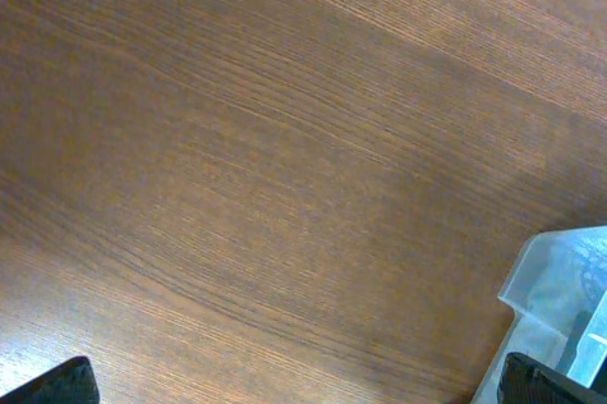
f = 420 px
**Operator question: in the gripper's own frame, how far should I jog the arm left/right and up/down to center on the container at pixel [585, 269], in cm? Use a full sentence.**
To line the gripper up with the container at pixel [585, 269] in its own frame, it should move 18.9 cm to the right and 7.0 cm down.

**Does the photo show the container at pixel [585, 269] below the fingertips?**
No.

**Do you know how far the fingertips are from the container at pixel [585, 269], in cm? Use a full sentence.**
Measured from the fingertips, the container at pixel [585, 269] is 25.9 cm away.

